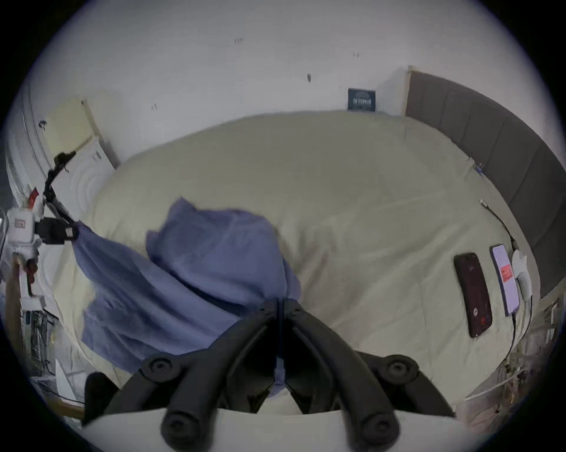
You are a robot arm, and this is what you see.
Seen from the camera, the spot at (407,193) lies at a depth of 284 millimeters.
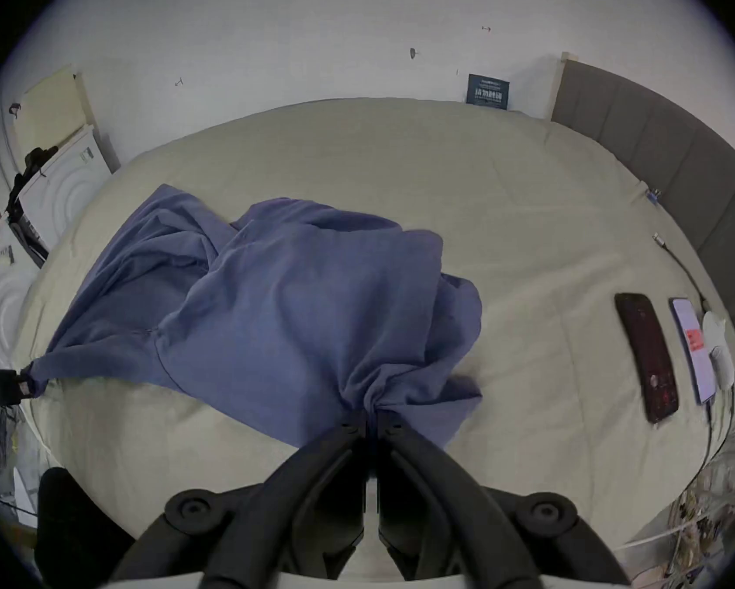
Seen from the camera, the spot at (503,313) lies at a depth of 186 millimeters.
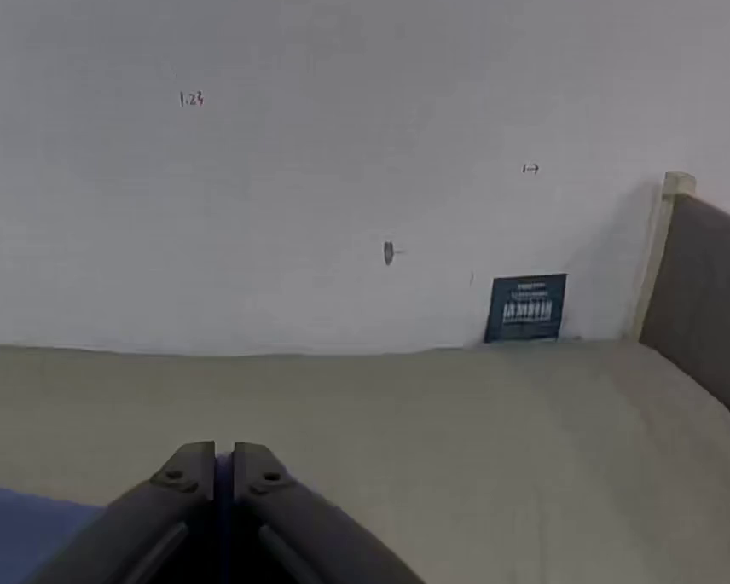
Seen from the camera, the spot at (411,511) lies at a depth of 593 millimeters.
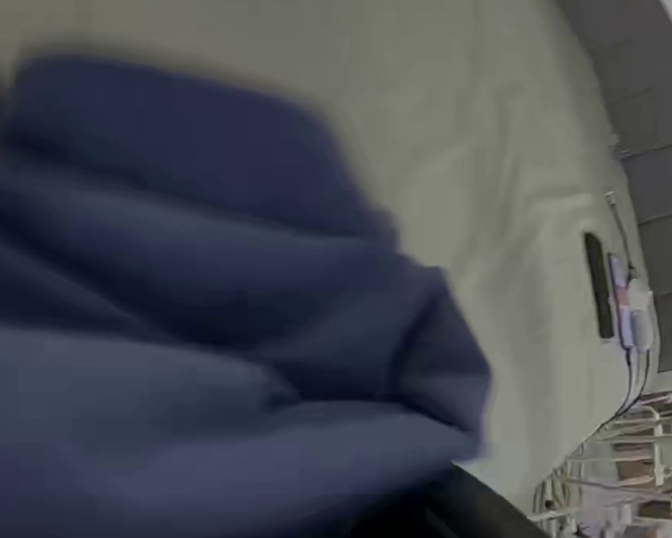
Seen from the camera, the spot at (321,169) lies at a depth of 166 millimeters.
